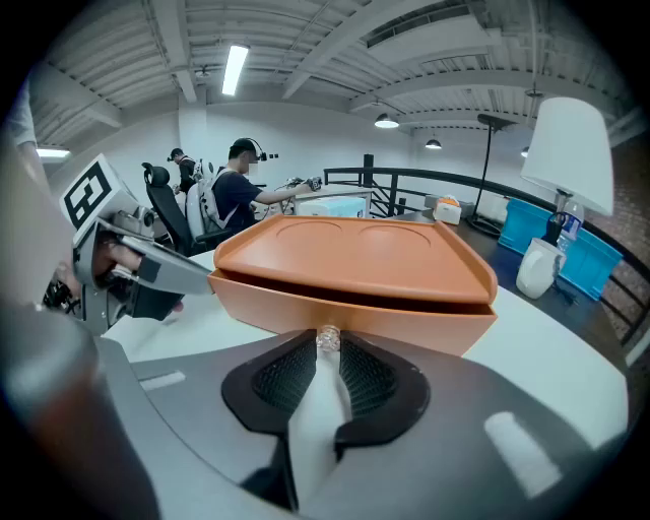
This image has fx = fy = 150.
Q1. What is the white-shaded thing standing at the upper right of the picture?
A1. a table lamp

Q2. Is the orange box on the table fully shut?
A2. No, its lid is resting slightly ajar, with a dark gap along the front.

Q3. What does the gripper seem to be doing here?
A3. handling an orange box

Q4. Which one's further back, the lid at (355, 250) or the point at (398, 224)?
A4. The point at (398, 224).

